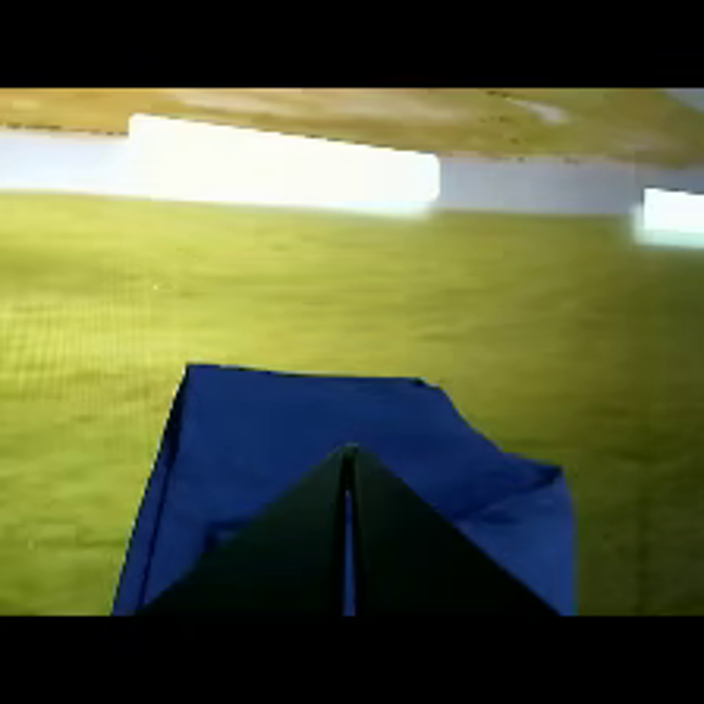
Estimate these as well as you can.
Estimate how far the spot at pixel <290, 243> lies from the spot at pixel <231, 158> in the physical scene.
Around 0.055 m
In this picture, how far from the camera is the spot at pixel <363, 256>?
Around 0.435 m
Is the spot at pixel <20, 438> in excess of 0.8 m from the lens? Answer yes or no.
No
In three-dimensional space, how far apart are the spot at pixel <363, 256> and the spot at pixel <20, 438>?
Around 0.208 m
